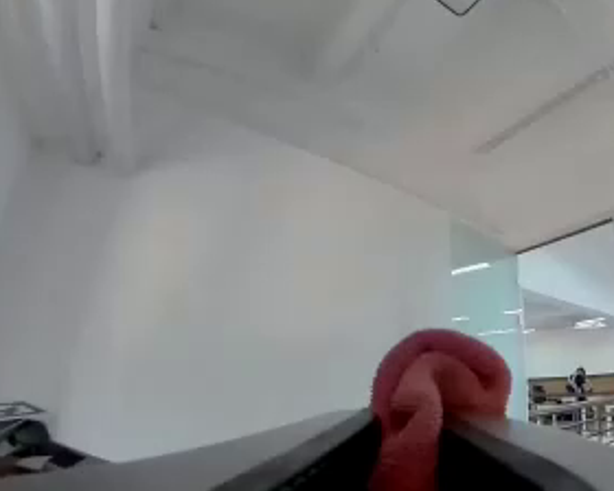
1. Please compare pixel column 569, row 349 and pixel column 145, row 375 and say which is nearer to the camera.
pixel column 145, row 375
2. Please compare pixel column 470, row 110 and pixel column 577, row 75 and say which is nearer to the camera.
pixel column 577, row 75
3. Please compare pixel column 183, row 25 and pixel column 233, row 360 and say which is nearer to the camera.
pixel column 233, row 360
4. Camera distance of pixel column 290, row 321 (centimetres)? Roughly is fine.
162
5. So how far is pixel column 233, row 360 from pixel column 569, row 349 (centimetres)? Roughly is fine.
392
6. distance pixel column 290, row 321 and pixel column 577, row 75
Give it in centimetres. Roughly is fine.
179
